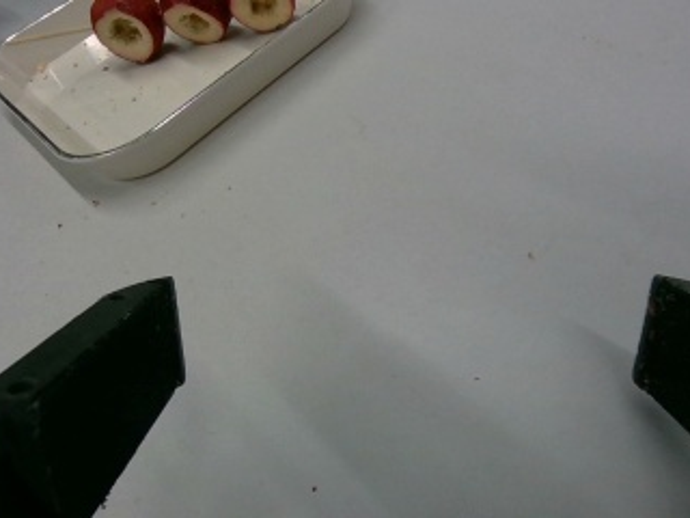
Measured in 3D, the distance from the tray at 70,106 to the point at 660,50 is 24.5cm.
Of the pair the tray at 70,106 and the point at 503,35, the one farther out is the tray at 70,106.
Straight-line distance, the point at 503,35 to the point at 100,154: 15.4cm.
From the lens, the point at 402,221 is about 13.9cm away.
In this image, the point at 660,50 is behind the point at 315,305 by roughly 2.2cm.
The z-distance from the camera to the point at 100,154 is 16.4cm.
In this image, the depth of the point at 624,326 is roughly 10.5cm.
